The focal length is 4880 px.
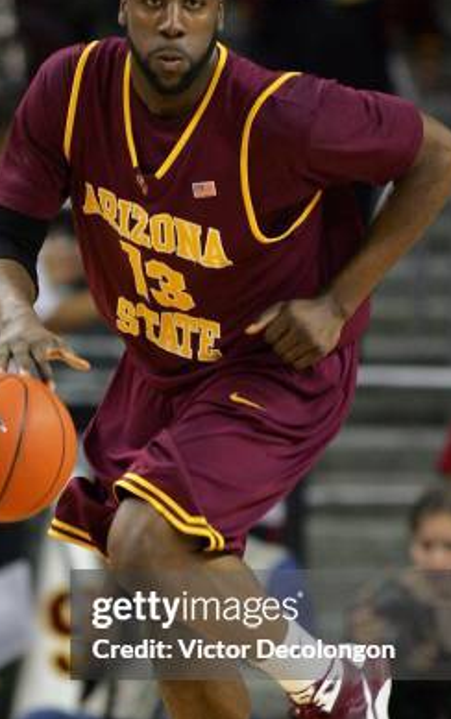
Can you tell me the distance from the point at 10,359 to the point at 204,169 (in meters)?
0.66

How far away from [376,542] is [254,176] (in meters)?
10.2

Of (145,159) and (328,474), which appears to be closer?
(145,159)

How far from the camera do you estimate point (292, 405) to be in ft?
35.7

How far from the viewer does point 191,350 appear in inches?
433

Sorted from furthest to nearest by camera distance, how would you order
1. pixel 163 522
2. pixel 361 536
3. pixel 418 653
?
1. pixel 361 536
2. pixel 418 653
3. pixel 163 522

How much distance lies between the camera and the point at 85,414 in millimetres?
18312

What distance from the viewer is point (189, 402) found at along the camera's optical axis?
35.9ft

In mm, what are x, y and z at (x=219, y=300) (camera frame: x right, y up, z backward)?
(-14, 132, -10918)

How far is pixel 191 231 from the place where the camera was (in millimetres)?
10799

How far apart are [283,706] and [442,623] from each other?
4.64ft

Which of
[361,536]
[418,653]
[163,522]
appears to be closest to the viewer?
[163,522]

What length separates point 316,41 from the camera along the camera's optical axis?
2115 cm

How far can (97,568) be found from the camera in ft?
57.1

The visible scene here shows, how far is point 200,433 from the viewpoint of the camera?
10594 millimetres

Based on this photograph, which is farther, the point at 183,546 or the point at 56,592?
the point at 56,592

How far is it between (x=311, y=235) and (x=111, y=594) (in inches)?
220

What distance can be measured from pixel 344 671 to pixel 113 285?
41.0 inches

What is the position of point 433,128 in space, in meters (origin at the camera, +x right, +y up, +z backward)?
(0.46, 0.52, -10.90)

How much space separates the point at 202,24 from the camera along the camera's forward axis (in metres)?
10.5

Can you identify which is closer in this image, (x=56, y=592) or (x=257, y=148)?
(x=257, y=148)

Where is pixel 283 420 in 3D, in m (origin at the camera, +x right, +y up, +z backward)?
(0.13, -0.14, -10.80)

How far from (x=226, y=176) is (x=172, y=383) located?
0.61m
